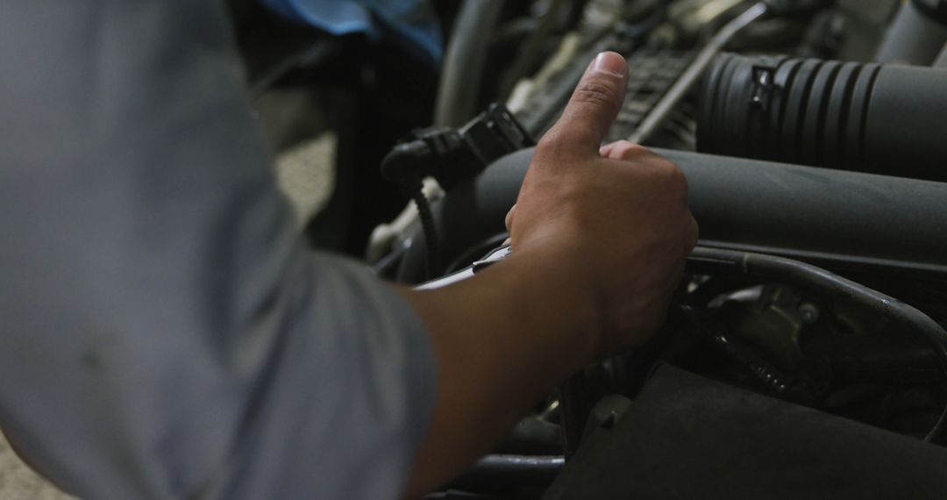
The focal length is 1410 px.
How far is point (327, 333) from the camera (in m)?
0.389
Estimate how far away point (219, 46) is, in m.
0.393
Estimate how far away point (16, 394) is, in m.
0.396
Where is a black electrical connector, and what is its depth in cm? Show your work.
Pixel: (452, 160)
Opposite edges: (402, 194), (512, 115)
Apparent size = √((512 - 402)² + (194 - 115)²) = 135 px
Real size ≈ 6.0 cm
Distance from the camera = focal length · real size / apparent size = 1410 · 6.0 / 135 = 62.7 cm
